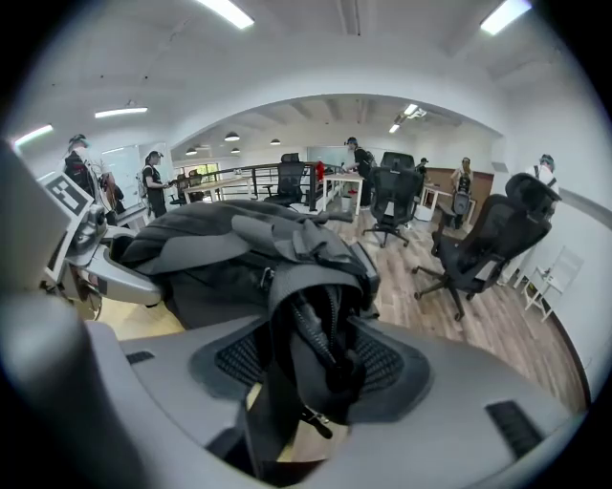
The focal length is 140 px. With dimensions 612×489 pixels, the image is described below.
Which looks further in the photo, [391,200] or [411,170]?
[391,200]

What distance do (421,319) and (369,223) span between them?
2006 millimetres

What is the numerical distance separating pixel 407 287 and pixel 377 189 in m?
1.108

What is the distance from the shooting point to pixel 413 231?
7.524 feet

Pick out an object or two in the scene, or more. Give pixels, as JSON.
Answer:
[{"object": "zip", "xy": [320, 329]}]

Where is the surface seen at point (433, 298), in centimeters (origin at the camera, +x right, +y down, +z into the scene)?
(113.7, 48.4, 101.9)

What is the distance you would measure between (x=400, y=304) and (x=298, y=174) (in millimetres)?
2331

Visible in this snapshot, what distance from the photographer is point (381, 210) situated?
1.601 meters

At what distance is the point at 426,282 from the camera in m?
1.202

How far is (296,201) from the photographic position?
7.601 ft

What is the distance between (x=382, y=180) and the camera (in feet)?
4.536

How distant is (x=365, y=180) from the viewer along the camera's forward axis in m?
2.849

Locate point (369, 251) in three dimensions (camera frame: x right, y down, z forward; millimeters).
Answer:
(765, 79, 1720)

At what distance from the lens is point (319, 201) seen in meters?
3.356

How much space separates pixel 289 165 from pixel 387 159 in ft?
5.557

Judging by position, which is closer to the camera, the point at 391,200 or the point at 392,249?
the point at 391,200

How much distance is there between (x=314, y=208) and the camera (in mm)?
2868

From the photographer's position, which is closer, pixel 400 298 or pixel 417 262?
pixel 400 298
